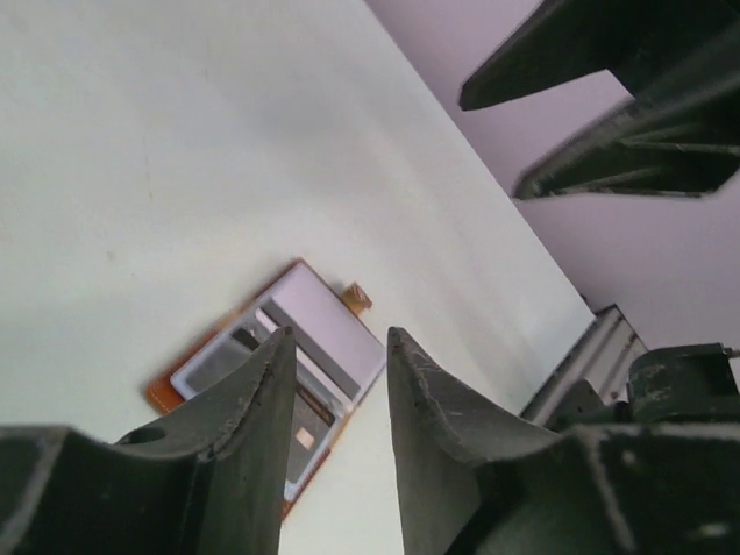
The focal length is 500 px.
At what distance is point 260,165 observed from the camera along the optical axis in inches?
15.99

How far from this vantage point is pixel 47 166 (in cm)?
28.9

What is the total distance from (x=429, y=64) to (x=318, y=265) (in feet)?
1.640

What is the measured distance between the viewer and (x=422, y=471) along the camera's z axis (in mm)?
81

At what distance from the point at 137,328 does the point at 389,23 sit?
2.216 ft

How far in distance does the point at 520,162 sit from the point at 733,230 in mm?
268

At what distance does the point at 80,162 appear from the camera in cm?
30.5

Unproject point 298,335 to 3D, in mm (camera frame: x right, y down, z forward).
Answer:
(-47, 38, 323)

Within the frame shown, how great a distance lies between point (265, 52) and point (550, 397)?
0.442 meters

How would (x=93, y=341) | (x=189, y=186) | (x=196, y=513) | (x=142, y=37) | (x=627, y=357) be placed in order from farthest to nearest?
(x=627, y=357) > (x=142, y=37) > (x=189, y=186) > (x=93, y=341) > (x=196, y=513)

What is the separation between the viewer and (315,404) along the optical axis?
1.021 ft

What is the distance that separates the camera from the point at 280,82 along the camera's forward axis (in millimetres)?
486

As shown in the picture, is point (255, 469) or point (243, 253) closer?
point (255, 469)

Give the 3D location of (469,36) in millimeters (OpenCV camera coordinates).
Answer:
(140, -342, 716)

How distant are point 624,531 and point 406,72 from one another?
717mm

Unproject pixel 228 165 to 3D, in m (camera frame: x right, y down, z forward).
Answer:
(-0.110, -0.087, 0.384)

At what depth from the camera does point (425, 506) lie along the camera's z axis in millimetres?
80

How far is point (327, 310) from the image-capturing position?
1.149 feet

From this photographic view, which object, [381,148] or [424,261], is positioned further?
[381,148]

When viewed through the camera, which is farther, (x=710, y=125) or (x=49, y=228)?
(x=49, y=228)

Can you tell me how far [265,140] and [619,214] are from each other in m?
0.487

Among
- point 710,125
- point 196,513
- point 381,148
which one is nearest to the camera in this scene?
point 196,513

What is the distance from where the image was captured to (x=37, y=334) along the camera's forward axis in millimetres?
241
